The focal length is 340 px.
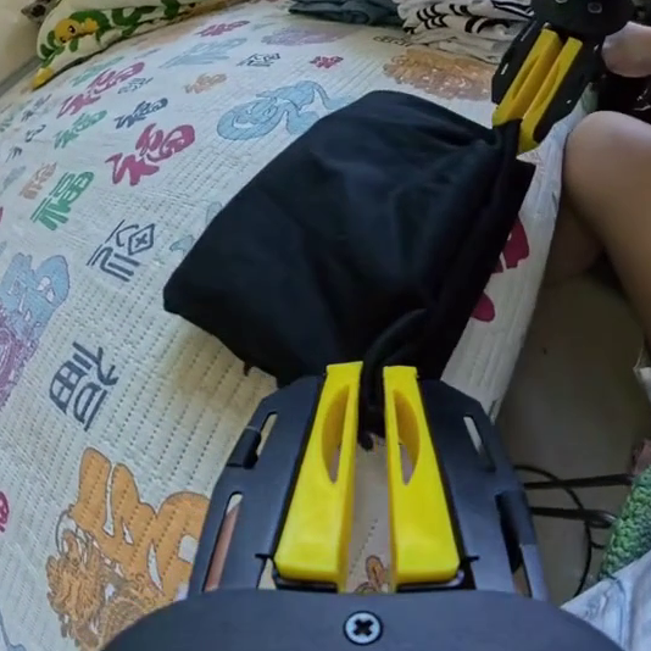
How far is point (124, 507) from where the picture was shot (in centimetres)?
18.9

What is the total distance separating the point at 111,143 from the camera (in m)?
0.37

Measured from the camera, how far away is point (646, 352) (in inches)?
9.36

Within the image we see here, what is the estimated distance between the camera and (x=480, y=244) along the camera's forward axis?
202mm

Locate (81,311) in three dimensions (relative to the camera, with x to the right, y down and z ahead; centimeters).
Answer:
(-21.2, -1.6, 25.8)

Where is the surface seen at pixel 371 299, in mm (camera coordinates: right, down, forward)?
(25, -14, 185)

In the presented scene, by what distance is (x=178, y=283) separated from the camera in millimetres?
201

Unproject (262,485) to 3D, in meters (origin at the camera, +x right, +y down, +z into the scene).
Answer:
(-0.016, 0.038, 0.076)

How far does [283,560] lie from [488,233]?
216 millimetres

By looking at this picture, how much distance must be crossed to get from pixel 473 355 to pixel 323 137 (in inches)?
7.70

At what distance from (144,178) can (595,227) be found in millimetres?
480

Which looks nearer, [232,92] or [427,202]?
[427,202]

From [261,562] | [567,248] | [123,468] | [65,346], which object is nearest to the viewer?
[261,562]

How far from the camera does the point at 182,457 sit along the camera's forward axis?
202 mm

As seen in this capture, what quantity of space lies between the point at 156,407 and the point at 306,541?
191mm

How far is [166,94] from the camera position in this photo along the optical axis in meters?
0.42

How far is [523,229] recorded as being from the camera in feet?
0.89

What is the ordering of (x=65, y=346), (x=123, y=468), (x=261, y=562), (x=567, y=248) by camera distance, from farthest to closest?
(x=567, y=248) → (x=65, y=346) → (x=123, y=468) → (x=261, y=562)

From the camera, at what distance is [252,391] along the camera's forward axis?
217 mm

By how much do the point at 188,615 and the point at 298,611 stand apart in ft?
0.07

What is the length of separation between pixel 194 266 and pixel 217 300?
2.8 cm

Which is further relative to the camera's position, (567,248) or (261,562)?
(567,248)
